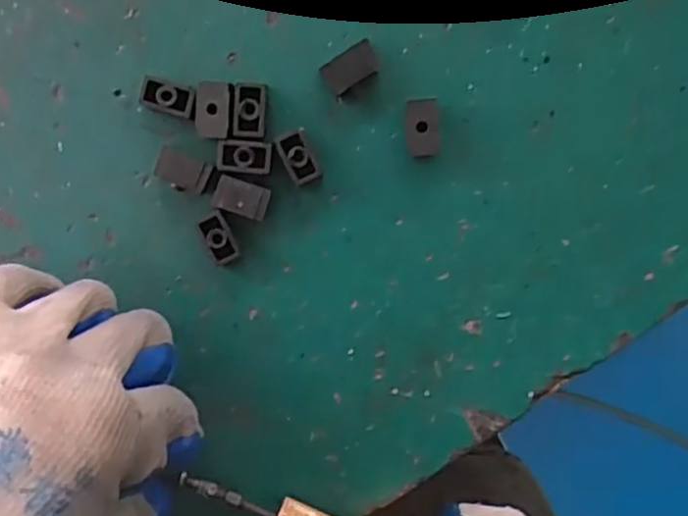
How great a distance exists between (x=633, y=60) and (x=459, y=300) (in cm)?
10.3

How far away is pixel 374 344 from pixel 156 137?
0.109 meters

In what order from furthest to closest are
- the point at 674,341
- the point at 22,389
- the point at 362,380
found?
the point at 674,341, the point at 362,380, the point at 22,389

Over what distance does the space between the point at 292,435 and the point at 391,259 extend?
0.251 feet

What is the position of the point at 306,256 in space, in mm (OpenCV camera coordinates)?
(-14, -1, 256)

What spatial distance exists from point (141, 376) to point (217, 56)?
0.368ft

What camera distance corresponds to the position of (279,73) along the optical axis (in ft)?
0.804

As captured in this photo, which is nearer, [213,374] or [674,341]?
[213,374]

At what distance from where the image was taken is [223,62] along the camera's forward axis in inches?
9.55

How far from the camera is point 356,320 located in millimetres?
261

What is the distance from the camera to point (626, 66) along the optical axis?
0.825 ft

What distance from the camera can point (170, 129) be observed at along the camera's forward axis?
0.245 meters

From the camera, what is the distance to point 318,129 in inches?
9.80

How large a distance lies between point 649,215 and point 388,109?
0.102m

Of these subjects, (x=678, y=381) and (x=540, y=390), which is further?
(x=678, y=381)

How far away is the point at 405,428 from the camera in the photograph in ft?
0.882

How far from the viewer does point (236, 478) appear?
26.7 cm

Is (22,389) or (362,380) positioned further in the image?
(362,380)

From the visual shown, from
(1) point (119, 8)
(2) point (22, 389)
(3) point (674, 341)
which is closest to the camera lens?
(2) point (22, 389)

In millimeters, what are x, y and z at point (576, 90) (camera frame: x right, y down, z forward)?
(81, -59, 252)

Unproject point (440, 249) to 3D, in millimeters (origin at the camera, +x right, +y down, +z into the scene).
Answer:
(35, -3, 259)

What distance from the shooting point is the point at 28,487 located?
0.168m
